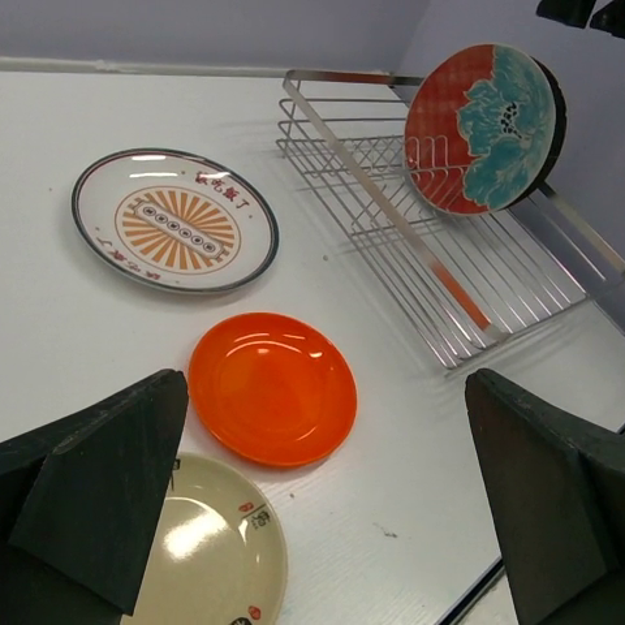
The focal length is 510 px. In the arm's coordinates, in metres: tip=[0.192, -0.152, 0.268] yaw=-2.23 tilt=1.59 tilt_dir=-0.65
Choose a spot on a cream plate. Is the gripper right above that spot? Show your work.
Cream plate: at (216, 572)
Spot straight below the gripper: (184, 582)
Gap right in the picture ≈ 0.020 m
Gap up in the picture ≈ 0.008 m
Picture right, in the arm's axes = (cos(yaw), sin(yaw)) = (cos(-2.23), sin(-2.23)) = (-0.612, -0.790)
Picture up, in the arm's axes = (-sin(yaw), cos(yaw)) = (0.790, -0.612)
Move = gap right × picture right + gap up × picture up = 0.020 × (-0.612, -0.790) + 0.008 × (0.790, -0.612) = (-0.006, -0.021) m
Goal = tip + move = (0.192, -0.152) + (-0.006, -0.021) = (0.186, -0.173) m
Distance to move = √((-0.006)² + (-0.021)²) = 0.022 m
Lined up (within 0.02 m)? 0.022 ≥ 0.02, so no
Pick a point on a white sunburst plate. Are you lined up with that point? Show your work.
White sunburst plate: at (169, 218)
Spot straight below the gripper: (184, 582)
Gap right in the picture ≈ -0.082 m
Gap up in the picture ≈ 0.331 m
Picture right, in the arm's axes = (cos(yaw), sin(yaw)) = (cos(-2.23), sin(-2.23)) = (-0.612, -0.790)
Picture up, in the arm's axes = (-sin(yaw), cos(yaw)) = (0.790, -0.612)
Move = gap right × picture right + gap up × picture up = -0.082 × (-0.612, -0.790) + 0.331 × (0.790, -0.612) = (0.312, -0.138) m
Goal = tip + move = (0.192, -0.152) + (0.312, -0.138) = (0.504, -0.290) m
Distance to move = √(0.312² + (-0.138)²) = 0.341 m
Lined up (within 0.02 m)? 0.341 ≥ 0.02, so no
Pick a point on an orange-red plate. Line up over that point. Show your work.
Orange-red plate: at (271, 384)
Spot straight below the gripper: (184, 582)
Gap right in the picture ≈ 0.044 m
Gap up in the picture ≈ 0.164 m
Picture right, in the arm's axes = (cos(yaw), sin(yaw)) = (cos(-2.23), sin(-2.23)) = (-0.612, -0.790)
Picture up, in the arm's axes = (-sin(yaw), cos(yaw)) = (0.790, -0.612)
Move = gap right × picture right + gap up × picture up = 0.044 × (-0.612, -0.790) + 0.164 × (0.790, -0.612) = (0.103, -0.135) m
Goal = tip + move = (0.192, -0.152) + (0.103, -0.135) = (0.295, -0.287) m
Distance to move = √(0.103² + (-0.135)²) = 0.170 m
Lined up before moving (within 0.02 m)? 0.170 ≥ 0.02, so no
